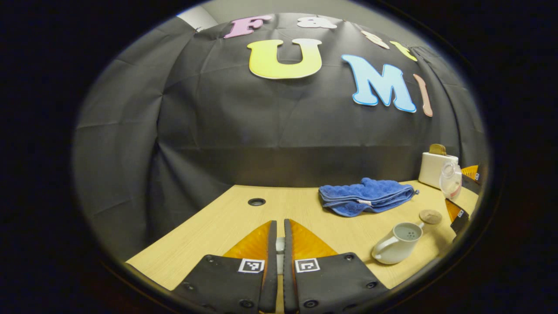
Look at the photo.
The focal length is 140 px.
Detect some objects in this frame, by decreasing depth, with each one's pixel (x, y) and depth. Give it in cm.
1. yellow letter U: [263, 63]; 44.0 cm
2. blue towel: [370, 196]; 35.0 cm

